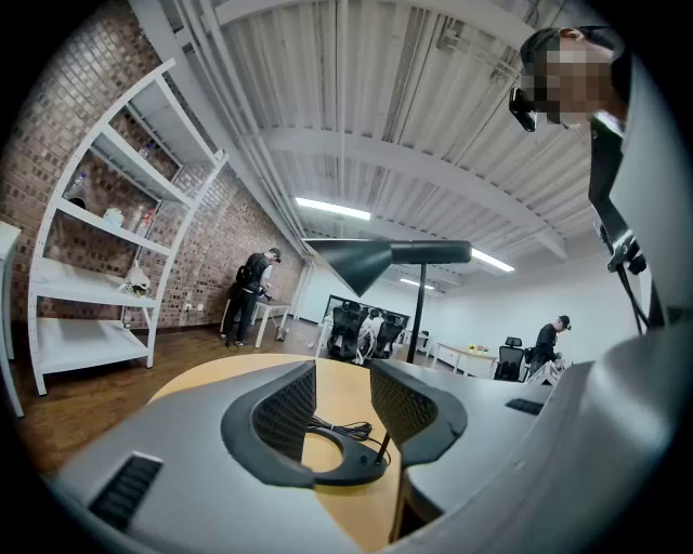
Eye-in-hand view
<question>Report the point-to-point distance between the point at (277, 134) and the point at (317, 216). Report lengths in feet. No need to be exact.</question>
<answer>A string stretched from the point at (277, 134) to the point at (317, 216) would measure 7 feet.</answer>
<question>what depth is the point at (317, 216) at
Report lengths in feet. No need to be exact.</question>
<answer>Measured from the camera, the point at (317, 216) is 12 feet away.</answer>
<question>depth check: the point at (260, 169) vs the point at (483, 266), which is farther</question>
<answer>Of the pair the point at (260, 169) and the point at (483, 266), the one farther out is the point at (483, 266).</answer>
<question>What distance separates the point at (246, 316) from the camera? Report lengths in feet. No need to be exact.</question>
<answer>The camera depth at the point at (246, 316) is 7 feet.</answer>
<question>What's the depth of the point at (430, 227) in this frame? Report lengths in feet. No need to be exact.</question>
<answer>Along the camera's viewing axis, the point at (430, 227) is 10 feet out.</answer>
<question>Which sits further from the lens, the point at (400, 226) or the point at (277, 134)?</question>
<answer>Of the point at (277, 134) and the point at (400, 226), the one with the larger depth is the point at (400, 226).</answer>
<question>distance the point at (430, 227) and the point at (483, 266)
Report lengths in feet. No need to be exact.</question>
<answer>The actual distance between the point at (430, 227) and the point at (483, 266) is close to 6 feet.</answer>
